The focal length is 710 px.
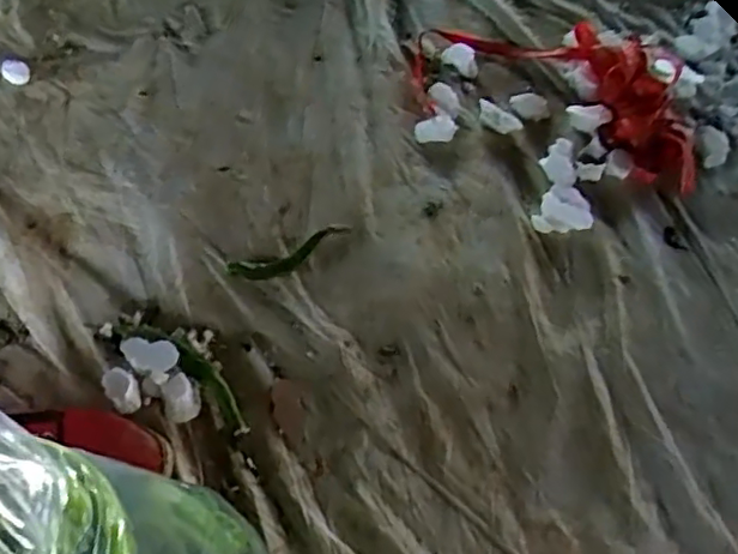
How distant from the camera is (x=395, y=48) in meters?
0.980

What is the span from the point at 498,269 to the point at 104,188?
0.488 m

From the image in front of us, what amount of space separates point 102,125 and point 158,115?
0.238 feet

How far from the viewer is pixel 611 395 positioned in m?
0.745

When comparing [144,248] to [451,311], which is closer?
[451,311]

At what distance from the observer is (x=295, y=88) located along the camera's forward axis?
3.229ft

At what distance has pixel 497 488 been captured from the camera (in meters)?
0.701

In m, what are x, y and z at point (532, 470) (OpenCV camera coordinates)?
(0.163, 0.192, 0.710)

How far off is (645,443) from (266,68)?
68.3 centimetres

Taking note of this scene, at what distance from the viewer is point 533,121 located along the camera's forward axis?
93.4 cm

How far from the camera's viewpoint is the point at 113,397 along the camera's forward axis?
29.65 inches

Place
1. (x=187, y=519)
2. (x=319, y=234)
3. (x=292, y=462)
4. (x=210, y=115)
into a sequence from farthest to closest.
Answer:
(x=210, y=115), (x=319, y=234), (x=292, y=462), (x=187, y=519)

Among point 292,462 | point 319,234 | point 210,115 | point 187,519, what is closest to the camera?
point 187,519

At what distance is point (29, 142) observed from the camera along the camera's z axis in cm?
95.1

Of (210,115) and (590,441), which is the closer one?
(590,441)

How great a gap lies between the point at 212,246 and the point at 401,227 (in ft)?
0.732

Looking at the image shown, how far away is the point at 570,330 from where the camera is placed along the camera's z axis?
76.3 cm

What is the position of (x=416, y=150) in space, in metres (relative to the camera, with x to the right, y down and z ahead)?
(0.059, -0.158, 0.893)

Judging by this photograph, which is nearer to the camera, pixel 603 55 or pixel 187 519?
pixel 187 519

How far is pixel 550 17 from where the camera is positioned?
100.5 cm

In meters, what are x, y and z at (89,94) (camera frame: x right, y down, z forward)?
(-0.374, -0.244, 0.955)

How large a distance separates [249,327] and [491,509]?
0.318 m

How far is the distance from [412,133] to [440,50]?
0.457ft
